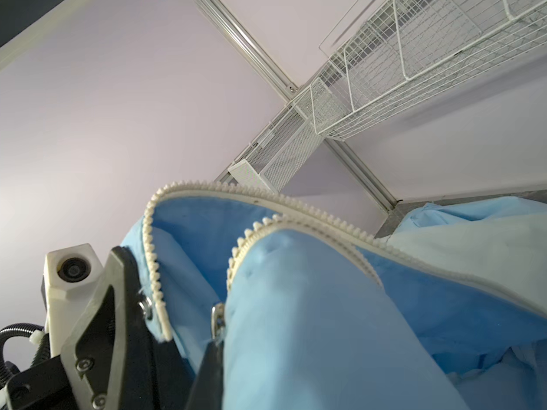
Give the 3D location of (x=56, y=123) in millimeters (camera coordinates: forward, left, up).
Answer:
(607, 511, 179)

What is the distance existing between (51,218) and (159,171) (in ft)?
0.853

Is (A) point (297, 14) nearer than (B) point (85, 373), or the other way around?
(B) point (85, 373)

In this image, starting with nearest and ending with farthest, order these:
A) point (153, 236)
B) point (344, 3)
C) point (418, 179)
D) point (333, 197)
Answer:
point (153, 236) → point (344, 3) → point (418, 179) → point (333, 197)

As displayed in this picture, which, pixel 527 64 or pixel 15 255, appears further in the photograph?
pixel 15 255

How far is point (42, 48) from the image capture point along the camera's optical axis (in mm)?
606

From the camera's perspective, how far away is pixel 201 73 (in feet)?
2.441

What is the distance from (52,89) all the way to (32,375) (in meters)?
0.707

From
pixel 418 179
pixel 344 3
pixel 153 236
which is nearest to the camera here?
pixel 153 236

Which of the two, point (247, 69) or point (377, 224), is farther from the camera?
point (377, 224)

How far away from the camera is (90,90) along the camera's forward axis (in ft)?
2.097

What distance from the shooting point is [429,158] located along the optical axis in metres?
0.717

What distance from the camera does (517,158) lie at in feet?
1.931

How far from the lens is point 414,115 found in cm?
65.9

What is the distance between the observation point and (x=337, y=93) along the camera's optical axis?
714mm

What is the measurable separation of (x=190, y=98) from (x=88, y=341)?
685 millimetres

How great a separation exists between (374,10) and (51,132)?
71.0 centimetres

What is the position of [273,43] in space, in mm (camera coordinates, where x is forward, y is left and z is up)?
(734, 4, 386)

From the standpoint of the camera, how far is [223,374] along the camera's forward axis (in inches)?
3.06

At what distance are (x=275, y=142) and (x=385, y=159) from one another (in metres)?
0.288

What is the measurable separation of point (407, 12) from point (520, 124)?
0.253m

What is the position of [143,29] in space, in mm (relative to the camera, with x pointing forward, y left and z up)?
(696, 338, 429)

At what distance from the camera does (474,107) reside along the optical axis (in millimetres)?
571
